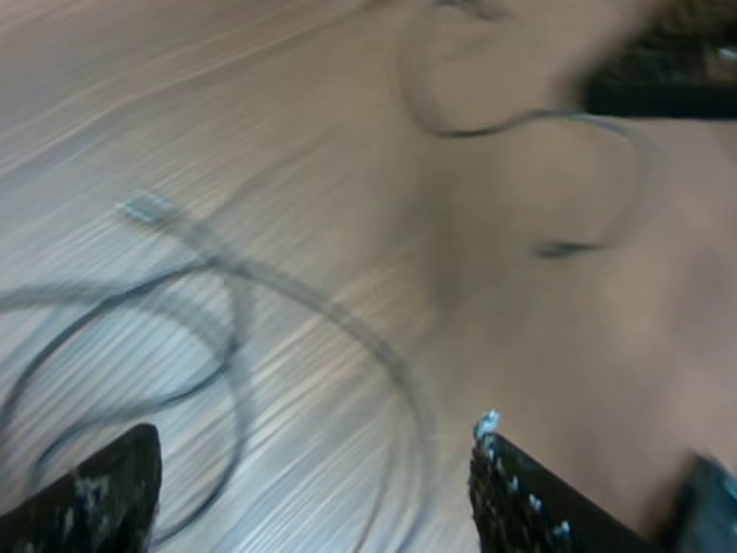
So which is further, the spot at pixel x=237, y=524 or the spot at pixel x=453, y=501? spot at pixel x=453, y=501
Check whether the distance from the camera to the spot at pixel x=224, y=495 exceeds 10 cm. Yes.
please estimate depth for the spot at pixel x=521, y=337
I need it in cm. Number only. 48.7
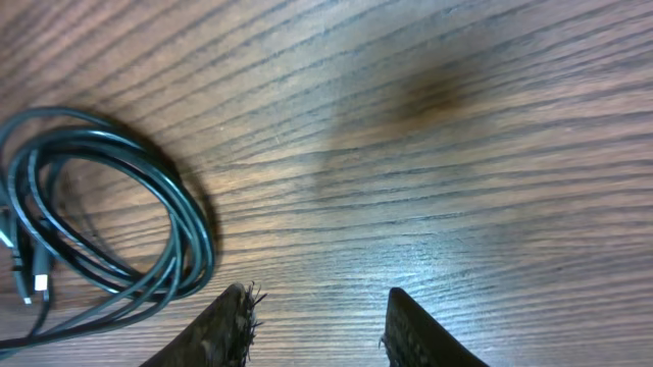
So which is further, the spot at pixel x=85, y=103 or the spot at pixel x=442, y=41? spot at pixel x=85, y=103
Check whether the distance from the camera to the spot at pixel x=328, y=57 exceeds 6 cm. Yes.
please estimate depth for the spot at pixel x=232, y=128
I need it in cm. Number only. 14.9
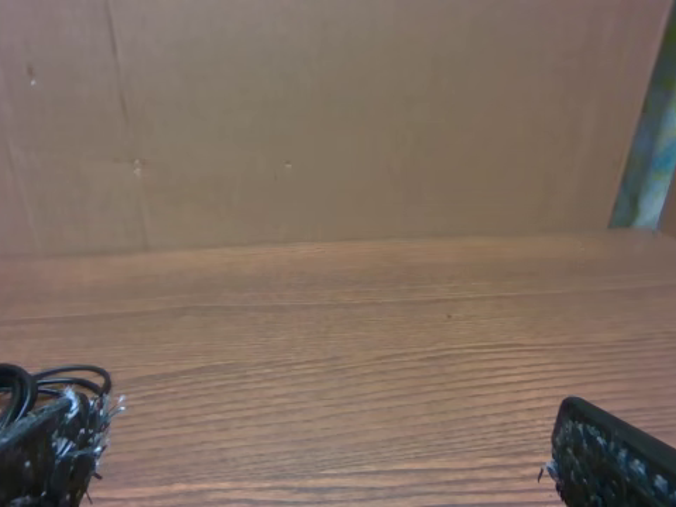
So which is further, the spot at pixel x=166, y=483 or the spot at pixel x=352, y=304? spot at pixel x=352, y=304
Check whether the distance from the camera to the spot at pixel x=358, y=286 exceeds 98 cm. No.
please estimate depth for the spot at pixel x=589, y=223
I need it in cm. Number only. 68.7
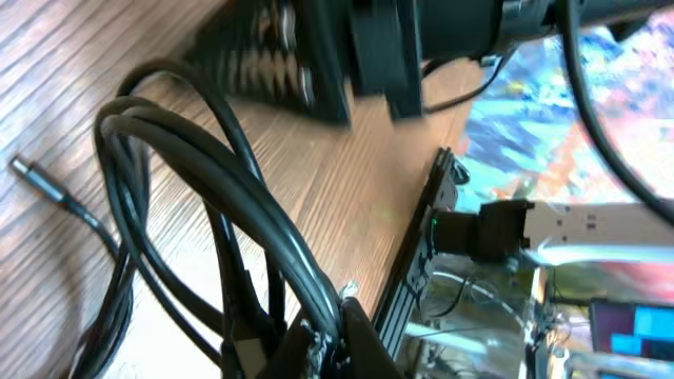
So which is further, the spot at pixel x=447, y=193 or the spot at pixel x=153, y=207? spot at pixel x=447, y=193
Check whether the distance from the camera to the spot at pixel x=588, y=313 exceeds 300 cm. No.
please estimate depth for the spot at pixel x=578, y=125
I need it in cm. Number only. 89.3
